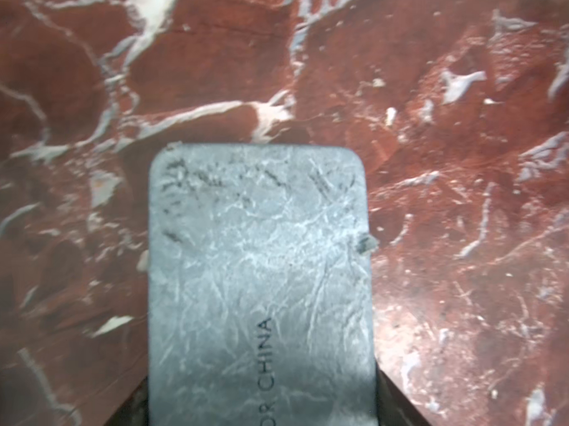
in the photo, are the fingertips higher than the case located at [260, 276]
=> no
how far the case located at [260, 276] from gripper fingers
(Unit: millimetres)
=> 41
